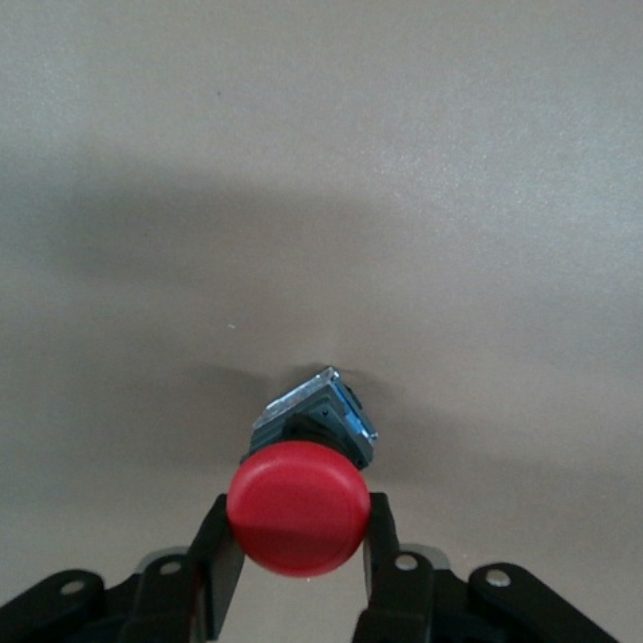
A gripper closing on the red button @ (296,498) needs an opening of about 38 mm.
